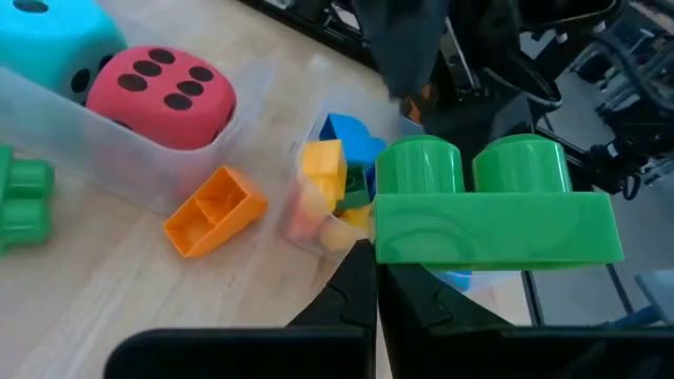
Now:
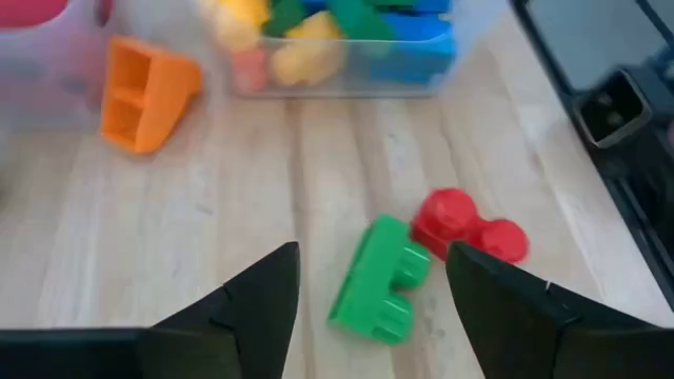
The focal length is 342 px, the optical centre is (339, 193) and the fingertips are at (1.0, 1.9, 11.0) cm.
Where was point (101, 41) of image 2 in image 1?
[212, 164]
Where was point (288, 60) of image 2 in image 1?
[337, 233]
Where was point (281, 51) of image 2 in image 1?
[335, 225]
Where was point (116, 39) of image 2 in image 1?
[225, 169]
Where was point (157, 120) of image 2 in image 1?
[217, 237]
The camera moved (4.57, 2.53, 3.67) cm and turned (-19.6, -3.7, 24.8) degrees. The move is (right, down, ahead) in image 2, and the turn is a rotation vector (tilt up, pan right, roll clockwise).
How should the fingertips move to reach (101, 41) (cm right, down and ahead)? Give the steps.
In image 1: (212, 164)
Lens distortion: small
Corrected for the turn = (212, 164) rotated by (19.6, 3.7, -24.8) degrees = (203, 100)
Disparity in x = 203 − 101 = 102 px
Pixels from centre = 203 − 339 = -136 px
Depth = (focal length × move right − pixels from centre × move ahead) / disparity = (342 × 4.57 − (-136) × 3.67) / 102 = (1562.94 − (-499.12)) / 102 = 2062.06 / 102 = 20.2 cm
Right of the camera ≈ -14.3 cm
Down from the camera ≈ -9.1 cm
Offset = (right, down, depth) − fingertips = (-14.3, -9.1, 20.2) − (1.0, 1.9, 11.0) = (-15.3, -11.0, 9.2) cm
Between the fingers? no
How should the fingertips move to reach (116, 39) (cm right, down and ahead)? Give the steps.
In image 1: (225, 169)
Lens distortion: small
Corrected for the turn = (225, 169) rotated by (19.6, 3.7, -24.8) degrees = (217, 99)
Disparity in x = 217 − 116 = 101 px
Pixels from centre = 217 − 339 = -122 px
Depth = (focal length × move right − pixels from centre × move ahead) / disparity = (342 × 4.57 − (-122) × 3.67) / 101 = (1562.94 − (-447.74)) / 101 = 2010.68 / 101 = 19.9 cm
Right of the camera ≈ -13.2 cm
Down from the camera ≈ -9.1 cm
Offset = (right, down, depth) − fingertips = (-13.2, -9.1, 19.9) − (1.0, 1.9, 11.0) = (-14.2, -11.0, 8.9) cm
Between the fingers? no
